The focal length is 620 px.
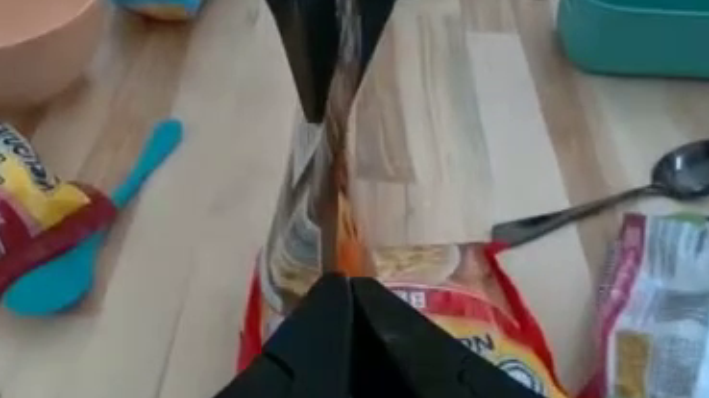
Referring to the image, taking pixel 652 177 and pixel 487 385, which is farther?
pixel 652 177

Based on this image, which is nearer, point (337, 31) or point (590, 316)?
point (337, 31)

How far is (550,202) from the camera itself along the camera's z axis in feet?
1.296

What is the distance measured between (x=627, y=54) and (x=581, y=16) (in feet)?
0.146

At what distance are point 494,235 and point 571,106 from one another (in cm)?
14.8

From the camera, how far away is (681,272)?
32.3cm

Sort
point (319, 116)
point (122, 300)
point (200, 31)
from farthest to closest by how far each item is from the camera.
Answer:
point (200, 31) > point (122, 300) > point (319, 116)

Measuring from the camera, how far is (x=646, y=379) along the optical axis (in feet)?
0.902

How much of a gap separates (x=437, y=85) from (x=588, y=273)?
0.185m

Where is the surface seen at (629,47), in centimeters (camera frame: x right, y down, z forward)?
(19.8, -11.1, 47.3)

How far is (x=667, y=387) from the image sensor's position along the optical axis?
27.1cm

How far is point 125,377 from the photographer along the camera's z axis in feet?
0.959

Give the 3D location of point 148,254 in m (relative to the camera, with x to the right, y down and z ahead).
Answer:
(-0.117, 0.032, 0.346)

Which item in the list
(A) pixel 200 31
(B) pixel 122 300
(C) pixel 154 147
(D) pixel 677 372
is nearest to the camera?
(D) pixel 677 372

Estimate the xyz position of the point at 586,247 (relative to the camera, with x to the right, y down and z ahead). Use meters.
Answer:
(0.132, 0.027, 0.372)

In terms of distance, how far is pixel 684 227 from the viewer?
0.343m

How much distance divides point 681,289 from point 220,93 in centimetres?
31.5

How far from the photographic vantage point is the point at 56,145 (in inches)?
15.90

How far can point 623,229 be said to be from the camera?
0.362 meters

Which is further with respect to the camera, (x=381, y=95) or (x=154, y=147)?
(x=381, y=95)

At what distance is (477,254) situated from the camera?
31.9 centimetres

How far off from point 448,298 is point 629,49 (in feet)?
0.945

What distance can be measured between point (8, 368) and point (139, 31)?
311 mm
